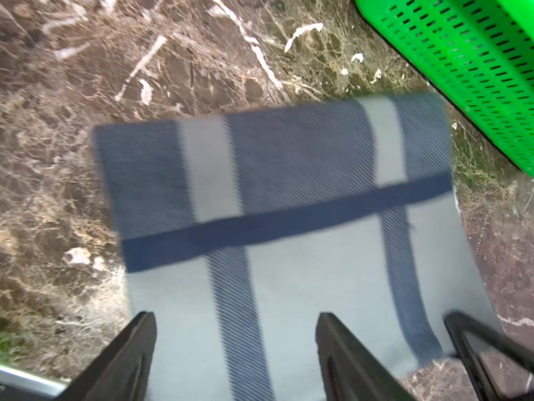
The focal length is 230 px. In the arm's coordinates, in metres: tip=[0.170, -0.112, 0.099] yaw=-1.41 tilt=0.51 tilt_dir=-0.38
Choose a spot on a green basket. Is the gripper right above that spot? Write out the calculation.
Green basket: pixel (487, 42)
Where the gripper would land: (205, 258)
Offset right in the image ~ 0.184 m
Offset up in the image ~ 0.144 m
Image right, in the arm's axes = (cos(yaw), sin(yaw)) = (cos(-1.41), sin(-1.41)) = (0.160, -0.987)
Image up, in the arm's axes = (-sin(yaw), cos(yaw)) = (0.987, 0.160)
Move = offset right * image right + offset up * image up = 0.184 * (0.160, -0.987) + 0.144 * (0.987, 0.160) = (0.172, -0.159) m
Target = tip + move = (0.170, -0.112) + (0.172, -0.159) = (0.342, -0.271) m
Distance to move = sqrt(0.172**2 + (-0.159)**2) = 0.234 m
Lined up (within 0.02 m)? 0.234 >= 0.02, so no
